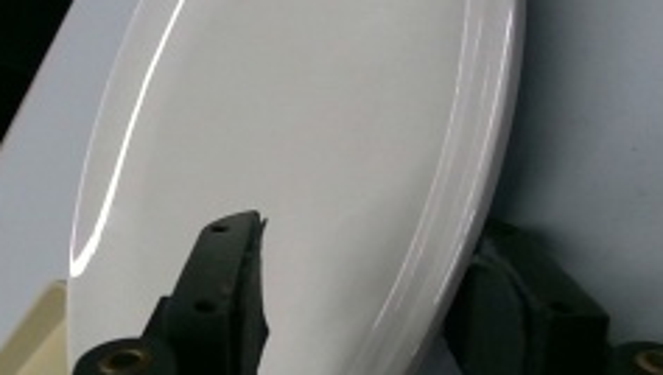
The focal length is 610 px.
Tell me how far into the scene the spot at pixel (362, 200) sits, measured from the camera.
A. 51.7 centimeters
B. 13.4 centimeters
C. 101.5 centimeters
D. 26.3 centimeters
B. 13.4 centimeters

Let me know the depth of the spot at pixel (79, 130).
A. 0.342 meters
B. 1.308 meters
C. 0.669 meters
A. 0.342 meters

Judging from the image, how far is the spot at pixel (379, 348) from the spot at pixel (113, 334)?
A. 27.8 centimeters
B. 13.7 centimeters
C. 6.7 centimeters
B. 13.7 centimeters

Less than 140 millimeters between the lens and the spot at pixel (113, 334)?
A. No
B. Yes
A. No

